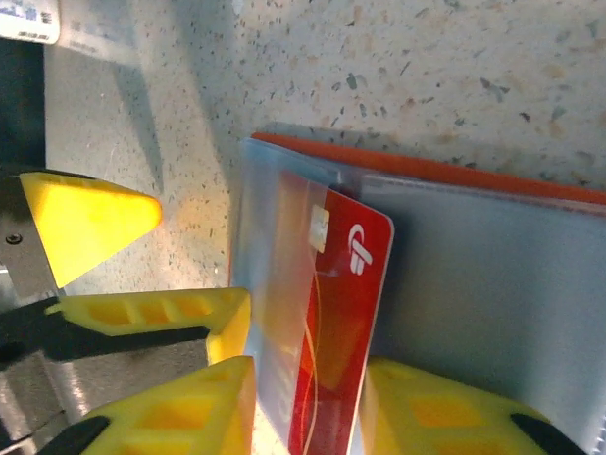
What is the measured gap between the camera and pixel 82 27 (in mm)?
327

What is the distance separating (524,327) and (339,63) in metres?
0.084

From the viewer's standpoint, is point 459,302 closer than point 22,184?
Yes

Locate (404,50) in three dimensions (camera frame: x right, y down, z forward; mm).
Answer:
(25, -44, 96)

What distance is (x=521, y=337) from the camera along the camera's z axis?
0.075 m

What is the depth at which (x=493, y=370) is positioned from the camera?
0.079 meters

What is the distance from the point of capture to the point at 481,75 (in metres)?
0.082

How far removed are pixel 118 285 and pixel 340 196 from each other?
0.249 metres

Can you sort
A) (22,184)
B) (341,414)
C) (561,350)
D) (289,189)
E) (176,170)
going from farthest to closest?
(176,170) → (22,184) → (289,189) → (341,414) → (561,350)

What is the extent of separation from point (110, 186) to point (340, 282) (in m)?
0.147

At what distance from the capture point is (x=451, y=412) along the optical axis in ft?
0.230

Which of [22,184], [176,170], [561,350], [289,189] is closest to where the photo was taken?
[561,350]

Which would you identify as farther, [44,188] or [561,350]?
[44,188]

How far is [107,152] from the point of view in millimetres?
292

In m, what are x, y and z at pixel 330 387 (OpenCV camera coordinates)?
(0.008, 0.043, 0.102)

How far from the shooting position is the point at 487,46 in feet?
0.265

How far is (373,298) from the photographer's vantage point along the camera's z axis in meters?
0.091

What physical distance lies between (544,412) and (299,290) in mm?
67

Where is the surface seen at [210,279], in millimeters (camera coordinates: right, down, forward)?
(-43, 25, 179)

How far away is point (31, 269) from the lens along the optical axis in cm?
17.7

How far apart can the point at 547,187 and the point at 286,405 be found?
0.096 metres

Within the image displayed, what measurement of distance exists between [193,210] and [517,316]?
0.149 meters

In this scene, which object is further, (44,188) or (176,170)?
(176,170)
